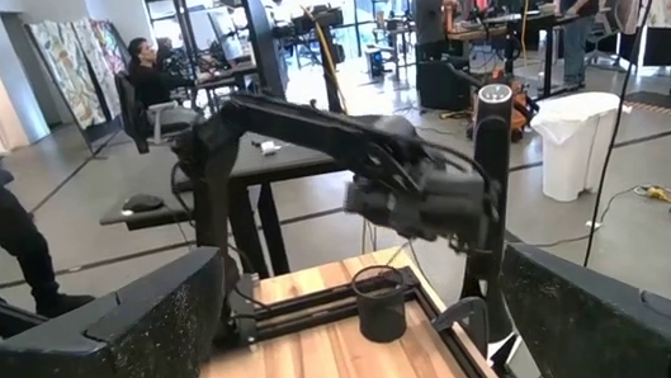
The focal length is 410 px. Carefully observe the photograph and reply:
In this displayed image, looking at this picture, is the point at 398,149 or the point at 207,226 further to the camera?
the point at 207,226

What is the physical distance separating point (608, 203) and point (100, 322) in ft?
10.527

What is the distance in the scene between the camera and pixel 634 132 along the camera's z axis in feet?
12.356

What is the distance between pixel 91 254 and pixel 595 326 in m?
3.328

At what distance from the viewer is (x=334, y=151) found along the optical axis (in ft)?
1.500

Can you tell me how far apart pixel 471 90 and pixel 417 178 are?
15.617ft

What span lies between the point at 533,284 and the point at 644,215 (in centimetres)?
304.8

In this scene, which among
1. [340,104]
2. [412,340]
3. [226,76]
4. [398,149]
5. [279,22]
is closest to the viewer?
[398,149]

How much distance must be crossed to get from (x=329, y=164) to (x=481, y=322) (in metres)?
0.621

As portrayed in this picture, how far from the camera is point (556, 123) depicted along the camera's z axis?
2599 millimetres

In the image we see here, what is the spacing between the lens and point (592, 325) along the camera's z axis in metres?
0.076

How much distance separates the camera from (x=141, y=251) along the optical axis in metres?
2.811

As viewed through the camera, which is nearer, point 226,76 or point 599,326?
point 599,326

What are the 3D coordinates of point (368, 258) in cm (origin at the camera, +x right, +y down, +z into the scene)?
(7.4, 15.7, 94.3)

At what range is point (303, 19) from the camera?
4.254 feet

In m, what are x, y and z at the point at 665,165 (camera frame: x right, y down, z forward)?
(2.453, -0.175, 3.078)

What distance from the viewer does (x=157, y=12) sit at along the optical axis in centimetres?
516.9

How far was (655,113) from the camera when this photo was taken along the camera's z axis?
415.4 cm

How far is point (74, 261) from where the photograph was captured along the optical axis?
2.800 m

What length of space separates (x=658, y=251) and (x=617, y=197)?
65.6cm

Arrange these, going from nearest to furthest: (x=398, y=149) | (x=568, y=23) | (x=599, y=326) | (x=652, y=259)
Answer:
(x=599, y=326), (x=398, y=149), (x=652, y=259), (x=568, y=23)

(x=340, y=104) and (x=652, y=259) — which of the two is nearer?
(x=340, y=104)

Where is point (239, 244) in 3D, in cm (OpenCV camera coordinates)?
(-29.3, 16.7, 124.7)
